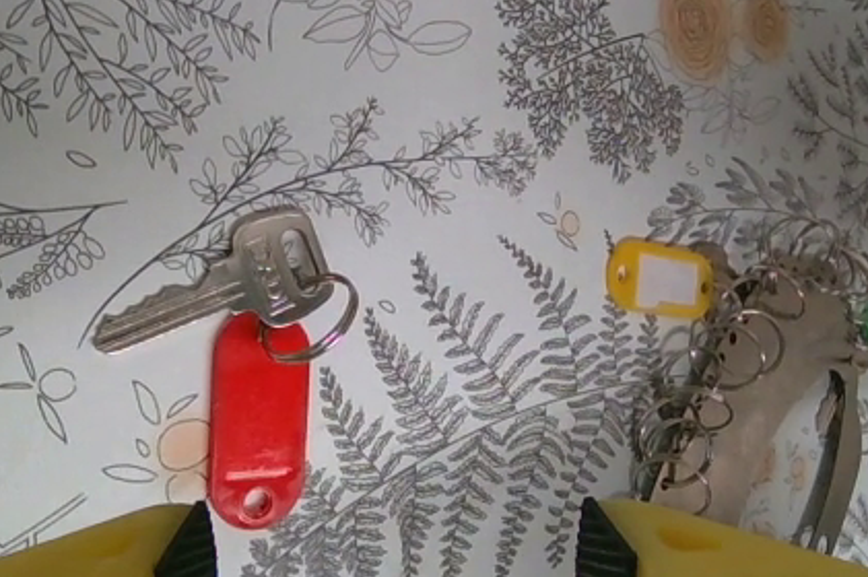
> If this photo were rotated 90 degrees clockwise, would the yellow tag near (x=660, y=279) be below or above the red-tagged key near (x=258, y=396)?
below
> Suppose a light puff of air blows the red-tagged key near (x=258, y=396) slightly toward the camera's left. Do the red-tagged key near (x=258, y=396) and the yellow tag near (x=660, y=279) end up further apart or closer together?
further apart
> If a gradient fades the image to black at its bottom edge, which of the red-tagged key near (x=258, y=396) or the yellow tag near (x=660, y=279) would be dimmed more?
the red-tagged key
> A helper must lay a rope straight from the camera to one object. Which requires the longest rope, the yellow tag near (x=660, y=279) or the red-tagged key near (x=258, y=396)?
the yellow tag
